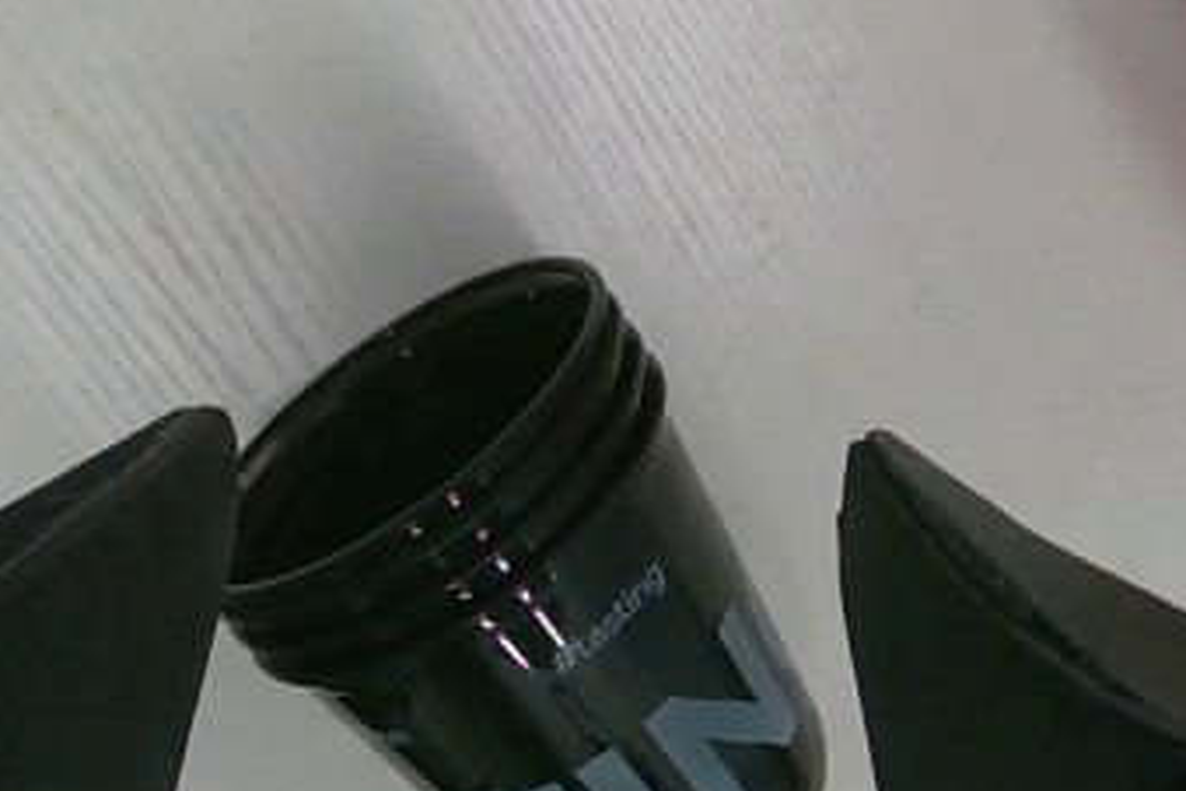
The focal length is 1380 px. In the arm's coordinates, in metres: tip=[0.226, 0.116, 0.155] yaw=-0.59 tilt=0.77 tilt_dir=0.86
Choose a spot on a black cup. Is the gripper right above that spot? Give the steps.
Black cup: pixel (488, 558)
Where the gripper would land: (491, 312)
Gap right in the picture ≈ -0.003 m
Gap up in the picture ≈ -0.027 m
Picture right, in the arm's axes = (cos(yaw), sin(yaw)) = (cos(-0.59), sin(-0.59)) = (0.831, -0.556)
Picture up, in the arm's axes = (-sin(yaw), cos(yaw)) = (0.556, 0.831)
Move = gap right × picture right + gap up × picture up = -0.003 × (0.831, -0.556) + (-0.027) × (0.556, 0.831) = (-0.018, -0.021) m
Goal = tip + move = (0.226, 0.116) + (-0.018, -0.021) = (0.208, 0.095) m
Length of the move = √((-0.018)² + (-0.021)²) = 0.028 m
Lined up (within 0.02 m)? 0.028 ≥ 0.02, so no
